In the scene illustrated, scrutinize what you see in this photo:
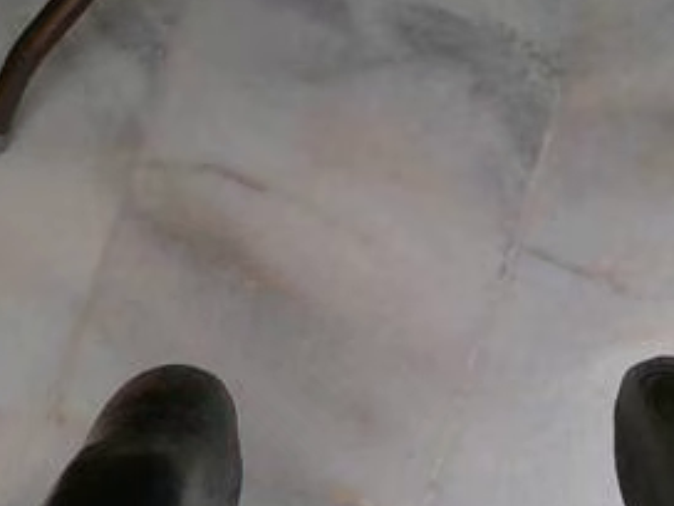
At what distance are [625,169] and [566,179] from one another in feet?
0.130

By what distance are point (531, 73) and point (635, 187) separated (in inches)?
4.32

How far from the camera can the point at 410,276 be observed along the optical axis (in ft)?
2.262

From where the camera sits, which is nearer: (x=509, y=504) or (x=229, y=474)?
(x=229, y=474)

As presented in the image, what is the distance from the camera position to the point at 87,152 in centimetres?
77.0

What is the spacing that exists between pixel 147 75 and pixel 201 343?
0.713 feet

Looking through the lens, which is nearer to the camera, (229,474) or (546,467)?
(229,474)

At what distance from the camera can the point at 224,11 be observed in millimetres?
779

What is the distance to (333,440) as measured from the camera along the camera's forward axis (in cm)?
66.8

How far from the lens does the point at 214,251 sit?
2.376 feet

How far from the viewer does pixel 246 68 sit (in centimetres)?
76.0

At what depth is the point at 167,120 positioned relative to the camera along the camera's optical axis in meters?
0.762

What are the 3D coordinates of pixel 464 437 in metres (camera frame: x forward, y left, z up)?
(0.651, -0.084, -0.122)

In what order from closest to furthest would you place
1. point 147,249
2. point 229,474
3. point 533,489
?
point 229,474 → point 533,489 → point 147,249

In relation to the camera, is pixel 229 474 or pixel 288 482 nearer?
pixel 229 474

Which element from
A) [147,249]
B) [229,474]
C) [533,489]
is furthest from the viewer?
[147,249]

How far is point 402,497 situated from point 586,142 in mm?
270

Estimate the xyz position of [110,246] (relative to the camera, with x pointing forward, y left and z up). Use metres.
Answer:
(0.743, 0.168, 0.004)

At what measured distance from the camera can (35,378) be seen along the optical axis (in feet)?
2.382

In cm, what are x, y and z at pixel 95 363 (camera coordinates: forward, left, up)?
(71.9, 17.5, -8.0)

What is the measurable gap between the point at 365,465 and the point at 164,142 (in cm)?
28.6

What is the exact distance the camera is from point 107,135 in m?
0.770

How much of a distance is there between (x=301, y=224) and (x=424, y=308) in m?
0.109
